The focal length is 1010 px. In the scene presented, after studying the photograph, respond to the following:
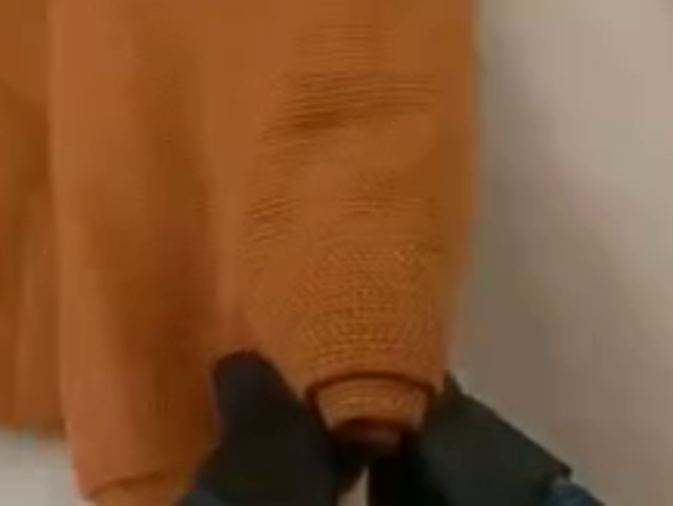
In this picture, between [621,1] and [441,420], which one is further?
[621,1]

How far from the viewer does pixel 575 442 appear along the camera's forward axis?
4.70 inches

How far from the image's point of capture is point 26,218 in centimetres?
12.6

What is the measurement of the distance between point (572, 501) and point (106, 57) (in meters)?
0.078

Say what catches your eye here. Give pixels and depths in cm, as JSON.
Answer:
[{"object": "thick rolled strip", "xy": [293, 45], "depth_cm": 11.5}]

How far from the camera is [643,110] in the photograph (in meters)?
0.133

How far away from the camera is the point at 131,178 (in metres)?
0.117

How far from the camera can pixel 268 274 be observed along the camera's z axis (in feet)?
0.351

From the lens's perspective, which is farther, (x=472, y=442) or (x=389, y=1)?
(x=389, y=1)

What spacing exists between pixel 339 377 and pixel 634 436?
42 millimetres

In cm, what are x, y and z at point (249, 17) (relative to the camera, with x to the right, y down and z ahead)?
(-1.0, -2.8, 11.8)

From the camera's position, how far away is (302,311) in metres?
0.103

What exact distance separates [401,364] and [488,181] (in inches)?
1.54

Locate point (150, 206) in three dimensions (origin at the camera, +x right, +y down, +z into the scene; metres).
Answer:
(-0.022, -0.005, 0.116)

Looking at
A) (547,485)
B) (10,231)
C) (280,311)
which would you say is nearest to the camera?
(547,485)

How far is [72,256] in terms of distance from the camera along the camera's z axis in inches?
4.58

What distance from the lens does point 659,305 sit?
125 mm
